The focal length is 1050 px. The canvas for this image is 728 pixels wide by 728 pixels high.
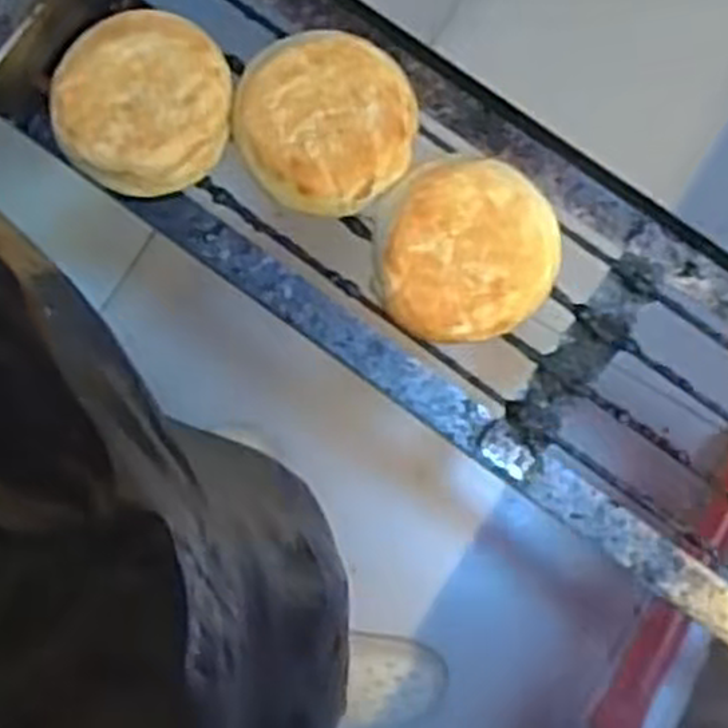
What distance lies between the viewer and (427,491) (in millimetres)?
1404

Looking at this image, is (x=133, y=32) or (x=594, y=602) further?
(x=594, y=602)

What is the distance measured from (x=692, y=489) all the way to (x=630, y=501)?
0.112ft

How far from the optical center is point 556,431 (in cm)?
57.7

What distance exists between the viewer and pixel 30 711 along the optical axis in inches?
10.48

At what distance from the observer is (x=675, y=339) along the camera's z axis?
1.906 ft

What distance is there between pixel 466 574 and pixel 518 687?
0.524 ft

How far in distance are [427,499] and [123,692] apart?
112.1cm

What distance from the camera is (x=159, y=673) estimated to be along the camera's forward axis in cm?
31.7

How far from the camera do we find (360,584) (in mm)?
1437

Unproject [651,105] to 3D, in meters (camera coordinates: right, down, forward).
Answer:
(0.458, -0.413, 1.634)

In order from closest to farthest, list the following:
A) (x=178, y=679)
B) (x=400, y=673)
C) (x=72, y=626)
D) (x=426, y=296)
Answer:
(x=72, y=626) < (x=178, y=679) < (x=426, y=296) < (x=400, y=673)

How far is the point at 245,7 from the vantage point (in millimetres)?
614

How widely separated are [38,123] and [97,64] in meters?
0.061

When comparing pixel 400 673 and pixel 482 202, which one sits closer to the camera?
pixel 482 202

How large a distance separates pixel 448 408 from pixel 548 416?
55mm

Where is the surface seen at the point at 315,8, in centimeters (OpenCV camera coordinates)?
(-2.9, -21.0, 61.0)

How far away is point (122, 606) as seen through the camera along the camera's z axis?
0.304m

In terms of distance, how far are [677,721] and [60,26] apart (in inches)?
36.05

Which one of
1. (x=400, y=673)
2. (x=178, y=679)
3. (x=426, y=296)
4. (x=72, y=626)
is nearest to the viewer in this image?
(x=72, y=626)

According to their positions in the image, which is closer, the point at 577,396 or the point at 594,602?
the point at 577,396

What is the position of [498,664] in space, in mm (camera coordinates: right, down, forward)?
(179, 398, 1402)

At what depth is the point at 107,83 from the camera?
0.571 metres
